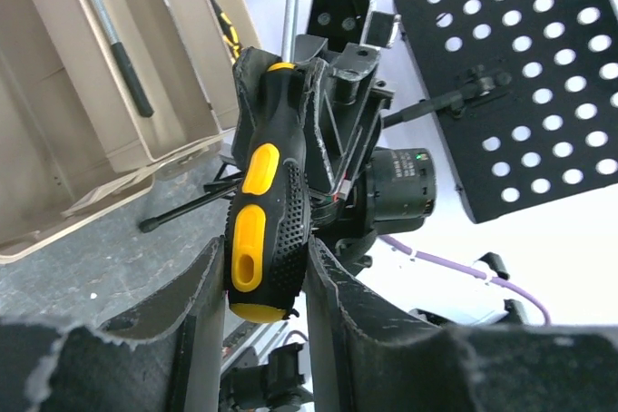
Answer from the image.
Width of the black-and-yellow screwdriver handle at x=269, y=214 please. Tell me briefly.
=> About 2.6 centimeters, judging by the image.
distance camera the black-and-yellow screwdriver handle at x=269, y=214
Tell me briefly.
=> Somewhere near 13.2 centimeters.
